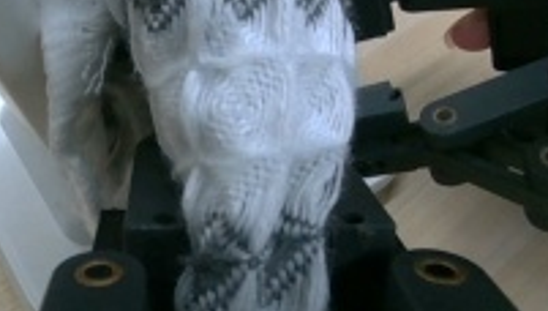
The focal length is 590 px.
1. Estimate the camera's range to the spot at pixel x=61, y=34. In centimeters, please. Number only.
8.1
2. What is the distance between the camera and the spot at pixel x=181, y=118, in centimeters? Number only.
7.5
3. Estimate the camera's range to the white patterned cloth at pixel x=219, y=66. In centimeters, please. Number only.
7.4
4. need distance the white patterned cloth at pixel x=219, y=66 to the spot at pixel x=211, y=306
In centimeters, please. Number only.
3.0
